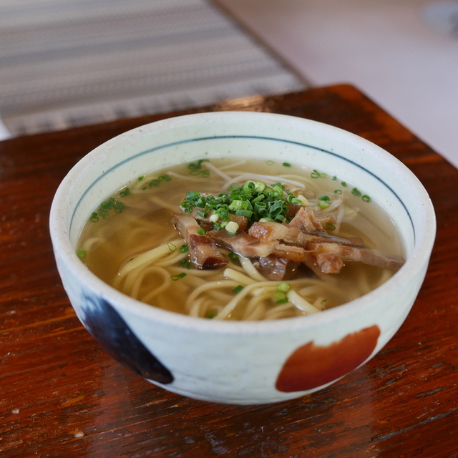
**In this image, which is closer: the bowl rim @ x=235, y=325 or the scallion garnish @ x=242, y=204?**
The bowl rim

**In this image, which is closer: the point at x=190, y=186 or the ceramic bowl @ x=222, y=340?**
The ceramic bowl @ x=222, y=340

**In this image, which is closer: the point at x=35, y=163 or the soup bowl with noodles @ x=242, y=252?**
The soup bowl with noodles @ x=242, y=252

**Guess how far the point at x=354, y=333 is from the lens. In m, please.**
0.322 m

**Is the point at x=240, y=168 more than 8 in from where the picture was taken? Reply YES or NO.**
YES

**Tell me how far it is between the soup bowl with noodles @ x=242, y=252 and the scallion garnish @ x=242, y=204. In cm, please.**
3.0 cm

